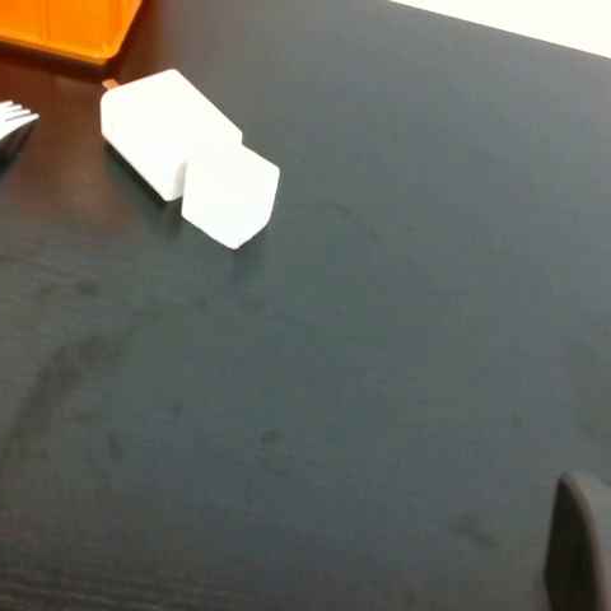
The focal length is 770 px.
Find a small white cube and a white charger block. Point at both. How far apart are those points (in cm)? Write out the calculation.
Small white cube: at (229, 192), depth ~ 33.2 cm
White charger block: at (171, 143), depth ~ 34.5 cm
Offset in the image plane ~ 3.7 cm
Depth offset = 34.5 - 33.2 = 1.3 cm
Distance = sqrt(offset in the image plane**2 + depth offset**2) = sqrt(3.7**2 + 1.3**2) = 3.9 cm
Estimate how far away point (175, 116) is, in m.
0.35
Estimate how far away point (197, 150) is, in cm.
34.5
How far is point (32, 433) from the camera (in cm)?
28.0
